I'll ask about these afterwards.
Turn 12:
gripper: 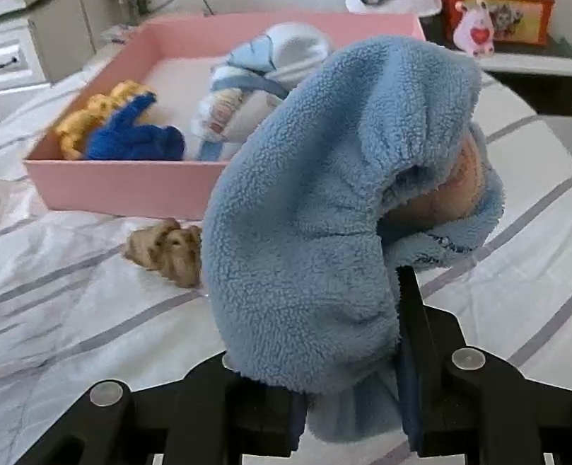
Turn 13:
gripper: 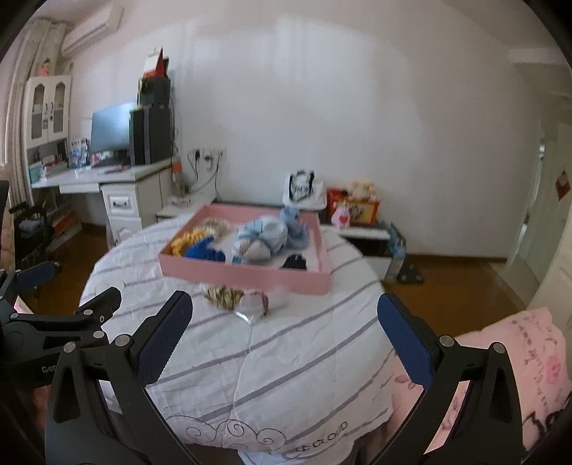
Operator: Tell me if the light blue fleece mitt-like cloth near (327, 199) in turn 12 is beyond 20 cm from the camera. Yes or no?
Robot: No.
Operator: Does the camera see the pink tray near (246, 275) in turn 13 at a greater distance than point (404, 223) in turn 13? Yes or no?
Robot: No.
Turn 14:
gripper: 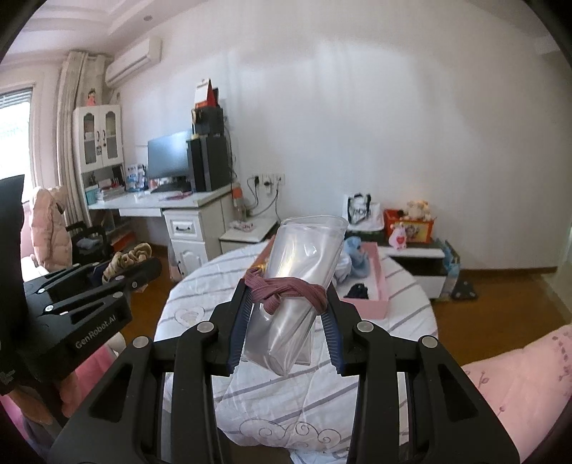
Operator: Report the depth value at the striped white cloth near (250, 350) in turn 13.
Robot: 23.3 cm.
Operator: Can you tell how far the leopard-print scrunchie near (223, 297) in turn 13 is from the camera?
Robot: 28.4 cm.
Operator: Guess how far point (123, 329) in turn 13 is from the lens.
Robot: 22.1 cm.
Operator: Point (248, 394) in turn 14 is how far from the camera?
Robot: 22.8 cm.
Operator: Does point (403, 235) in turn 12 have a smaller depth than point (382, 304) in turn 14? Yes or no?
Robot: Yes.
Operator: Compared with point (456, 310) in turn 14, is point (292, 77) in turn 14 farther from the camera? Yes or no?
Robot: Yes.
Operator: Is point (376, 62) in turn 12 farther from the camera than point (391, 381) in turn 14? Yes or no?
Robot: Yes.
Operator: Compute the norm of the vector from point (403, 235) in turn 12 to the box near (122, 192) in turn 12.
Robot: 20.3 cm.
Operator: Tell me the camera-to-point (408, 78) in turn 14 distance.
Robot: 124.4 cm.
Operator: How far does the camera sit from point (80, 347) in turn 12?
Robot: 20.9 cm.
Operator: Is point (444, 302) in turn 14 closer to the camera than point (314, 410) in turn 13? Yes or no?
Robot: No.
